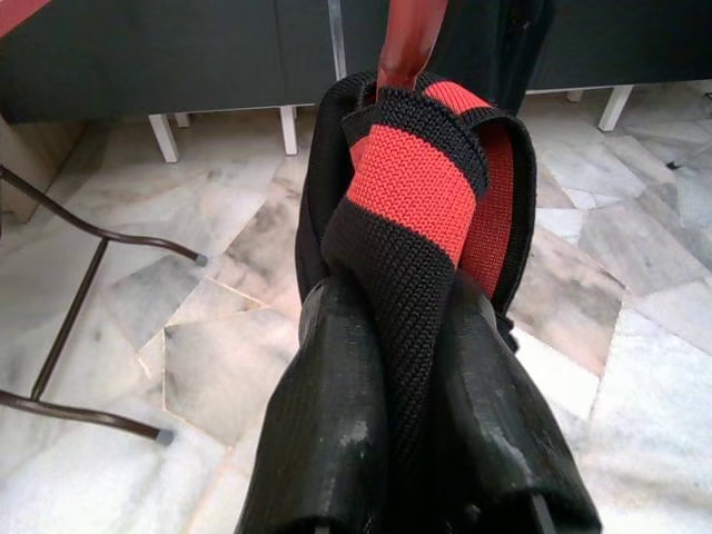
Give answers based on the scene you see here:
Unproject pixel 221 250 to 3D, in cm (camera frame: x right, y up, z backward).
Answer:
(-34.7, 3.9, -114.4)

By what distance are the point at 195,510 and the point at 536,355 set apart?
2.251 feet

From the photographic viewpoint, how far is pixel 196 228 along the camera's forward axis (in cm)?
120.7

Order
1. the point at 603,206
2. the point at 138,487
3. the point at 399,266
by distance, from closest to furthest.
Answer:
the point at 399,266, the point at 138,487, the point at 603,206

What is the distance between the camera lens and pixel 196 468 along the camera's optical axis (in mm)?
773

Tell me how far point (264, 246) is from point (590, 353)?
0.782 meters

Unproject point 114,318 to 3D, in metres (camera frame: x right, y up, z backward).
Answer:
(-0.540, -0.115, -0.996)

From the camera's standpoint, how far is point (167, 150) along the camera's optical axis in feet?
4.554

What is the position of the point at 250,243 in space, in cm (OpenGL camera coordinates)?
(-27.9, 5.9, -116.3)

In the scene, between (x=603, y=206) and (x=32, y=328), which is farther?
(x=603, y=206)

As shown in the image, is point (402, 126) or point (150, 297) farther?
point (150, 297)

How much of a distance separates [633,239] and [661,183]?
0.997 ft

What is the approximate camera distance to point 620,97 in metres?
1.442

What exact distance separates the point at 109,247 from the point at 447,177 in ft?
4.157

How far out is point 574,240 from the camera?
115.4cm

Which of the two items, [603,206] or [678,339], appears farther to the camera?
[603,206]

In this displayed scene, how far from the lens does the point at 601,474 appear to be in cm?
76.4

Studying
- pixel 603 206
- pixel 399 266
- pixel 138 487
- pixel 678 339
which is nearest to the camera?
pixel 399 266

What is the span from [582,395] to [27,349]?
1107mm

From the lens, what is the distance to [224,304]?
1.023m

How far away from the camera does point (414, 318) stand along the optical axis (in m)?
0.061

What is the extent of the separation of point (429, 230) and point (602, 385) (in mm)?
959

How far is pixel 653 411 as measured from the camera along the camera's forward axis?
0.840 metres
